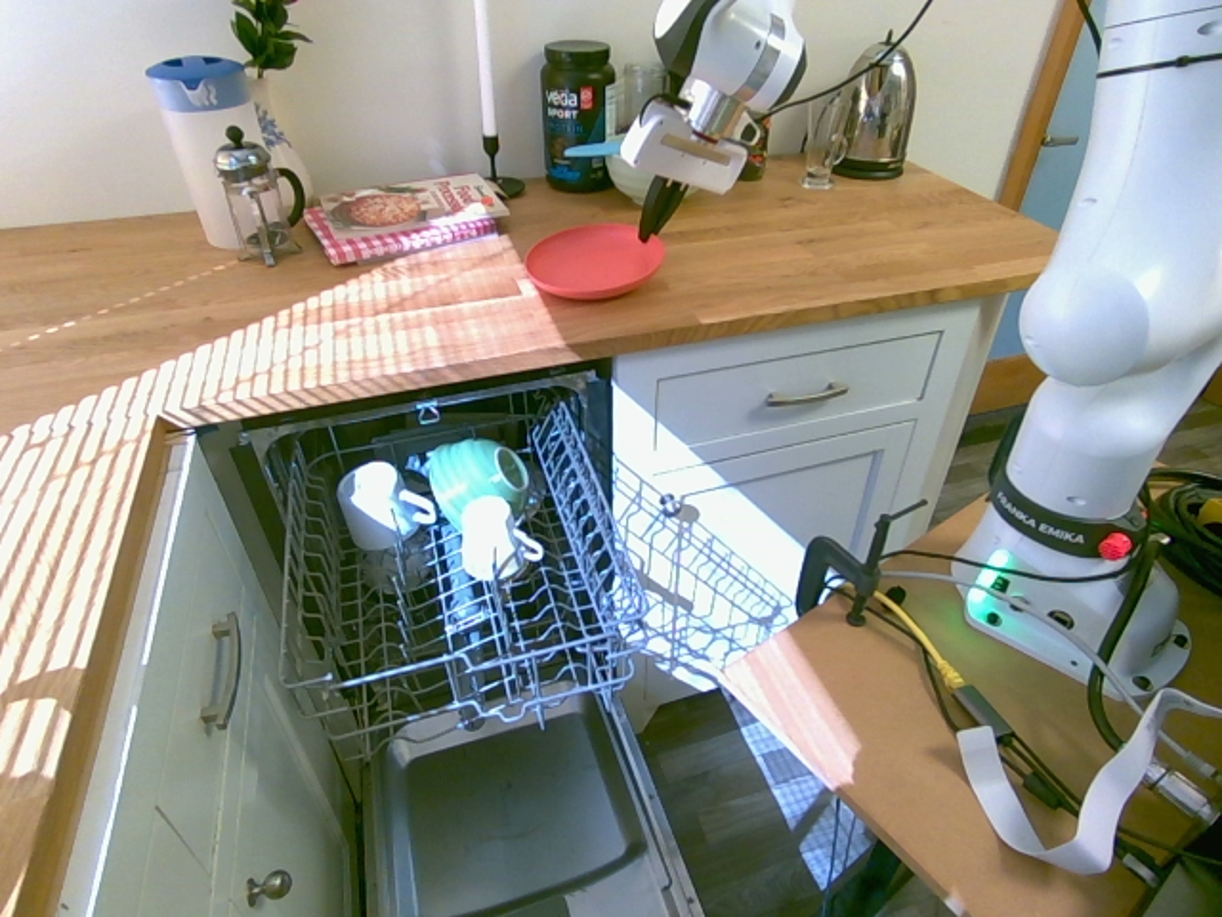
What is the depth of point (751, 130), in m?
0.997
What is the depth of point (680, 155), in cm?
98.0
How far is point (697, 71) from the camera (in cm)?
83.6
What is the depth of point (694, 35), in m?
0.796
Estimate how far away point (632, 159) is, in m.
0.946
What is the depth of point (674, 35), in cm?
80.1
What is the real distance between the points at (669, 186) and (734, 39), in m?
0.232
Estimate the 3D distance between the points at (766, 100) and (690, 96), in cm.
12.2
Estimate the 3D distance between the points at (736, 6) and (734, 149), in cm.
23.2
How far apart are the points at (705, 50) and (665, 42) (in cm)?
4.5
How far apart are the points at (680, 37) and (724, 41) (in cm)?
4.9
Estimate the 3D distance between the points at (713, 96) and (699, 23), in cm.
14.4
